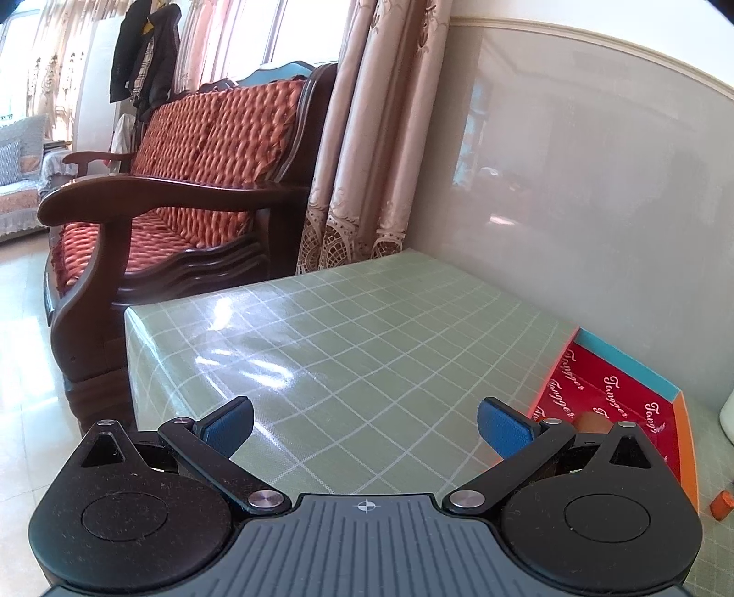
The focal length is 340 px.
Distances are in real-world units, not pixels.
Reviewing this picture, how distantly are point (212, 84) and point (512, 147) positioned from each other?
1.166 meters

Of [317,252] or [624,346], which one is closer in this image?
[624,346]

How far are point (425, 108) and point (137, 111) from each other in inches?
73.23

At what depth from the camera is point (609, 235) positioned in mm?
460

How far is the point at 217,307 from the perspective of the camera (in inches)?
12.78

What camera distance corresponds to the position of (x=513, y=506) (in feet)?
0.181

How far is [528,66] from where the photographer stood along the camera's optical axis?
458 mm

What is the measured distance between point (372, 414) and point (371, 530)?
19.8 centimetres

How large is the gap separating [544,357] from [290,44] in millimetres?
1329

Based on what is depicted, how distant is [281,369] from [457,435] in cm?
14.8

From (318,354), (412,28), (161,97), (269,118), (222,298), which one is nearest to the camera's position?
(318,354)

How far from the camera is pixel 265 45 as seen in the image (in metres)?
1.026

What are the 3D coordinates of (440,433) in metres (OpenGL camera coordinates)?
(0.056, -0.087, -0.244)

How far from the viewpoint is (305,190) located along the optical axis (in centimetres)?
69.3

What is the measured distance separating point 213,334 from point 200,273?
42.5cm

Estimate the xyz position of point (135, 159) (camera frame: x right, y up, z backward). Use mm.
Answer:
(-1312, 896, -1464)

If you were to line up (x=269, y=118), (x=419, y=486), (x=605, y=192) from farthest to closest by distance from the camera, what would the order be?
(x=269, y=118) → (x=605, y=192) → (x=419, y=486)

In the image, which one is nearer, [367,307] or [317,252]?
[367,307]

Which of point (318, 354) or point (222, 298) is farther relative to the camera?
point (222, 298)

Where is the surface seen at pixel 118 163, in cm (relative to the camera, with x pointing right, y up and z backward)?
(-148.4, 92.4, -149.8)

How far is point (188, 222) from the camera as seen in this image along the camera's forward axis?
3.067 feet

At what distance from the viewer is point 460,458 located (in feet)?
0.734

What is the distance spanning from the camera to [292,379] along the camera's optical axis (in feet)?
0.858
